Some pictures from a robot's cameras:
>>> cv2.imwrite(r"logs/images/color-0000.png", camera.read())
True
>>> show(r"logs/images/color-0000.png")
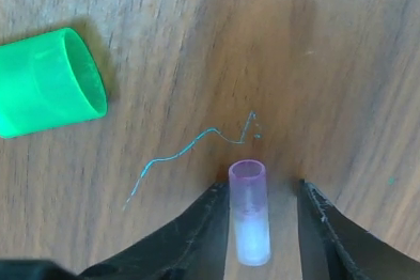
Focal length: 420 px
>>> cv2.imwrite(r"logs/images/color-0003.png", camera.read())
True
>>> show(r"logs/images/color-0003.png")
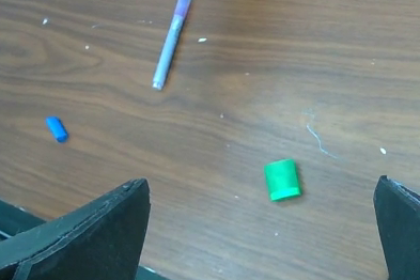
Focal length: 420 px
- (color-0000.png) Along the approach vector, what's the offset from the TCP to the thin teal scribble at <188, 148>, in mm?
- 6 millimetres.
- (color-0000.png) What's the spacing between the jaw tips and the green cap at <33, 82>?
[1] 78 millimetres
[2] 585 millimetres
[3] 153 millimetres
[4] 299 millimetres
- [1] 78 millimetres
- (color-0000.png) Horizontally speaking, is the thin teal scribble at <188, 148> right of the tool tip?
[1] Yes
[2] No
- [2] No
